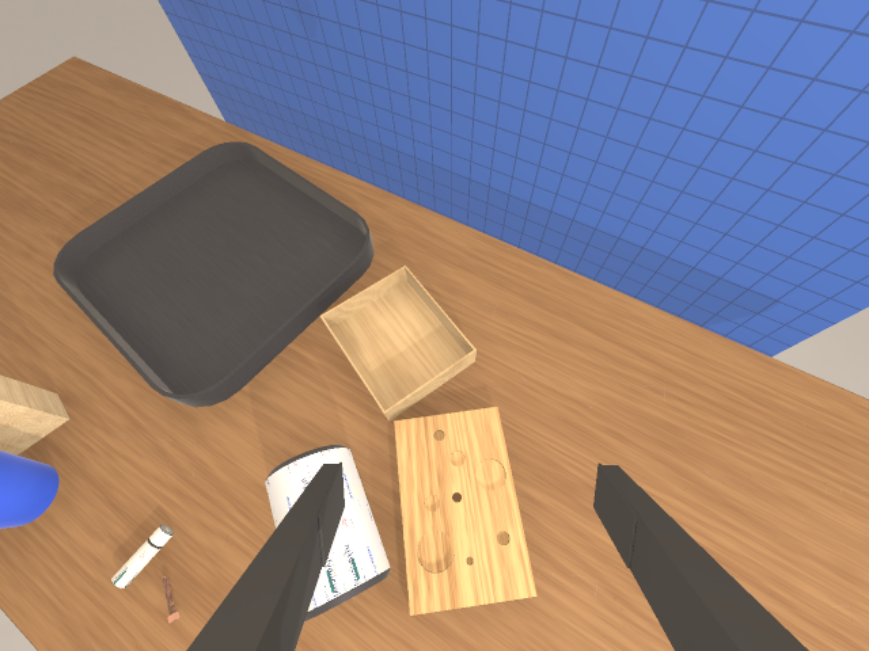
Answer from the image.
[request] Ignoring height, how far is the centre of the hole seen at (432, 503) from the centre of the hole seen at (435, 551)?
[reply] 1.5 inches.
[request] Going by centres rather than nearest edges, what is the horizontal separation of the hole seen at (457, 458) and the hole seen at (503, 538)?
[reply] 3.0 inches.
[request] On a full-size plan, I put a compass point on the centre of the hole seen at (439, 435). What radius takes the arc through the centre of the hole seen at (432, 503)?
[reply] 2.4 inches.
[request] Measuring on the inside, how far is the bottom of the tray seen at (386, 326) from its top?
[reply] 1.2 inches.
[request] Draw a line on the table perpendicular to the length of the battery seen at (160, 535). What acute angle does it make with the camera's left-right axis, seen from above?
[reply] 40°.
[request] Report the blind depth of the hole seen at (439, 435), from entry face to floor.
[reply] 0.3 inches.
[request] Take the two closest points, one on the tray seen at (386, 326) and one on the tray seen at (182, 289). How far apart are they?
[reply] 0.8 inches.
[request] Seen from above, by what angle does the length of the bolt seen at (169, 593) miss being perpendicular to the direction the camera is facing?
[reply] 60°.
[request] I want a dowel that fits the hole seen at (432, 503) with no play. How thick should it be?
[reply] 0.5 inches.
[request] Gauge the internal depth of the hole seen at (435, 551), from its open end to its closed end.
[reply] 0.2 inches.
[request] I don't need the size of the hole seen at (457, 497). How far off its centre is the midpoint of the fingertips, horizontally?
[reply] 0.4 inches.
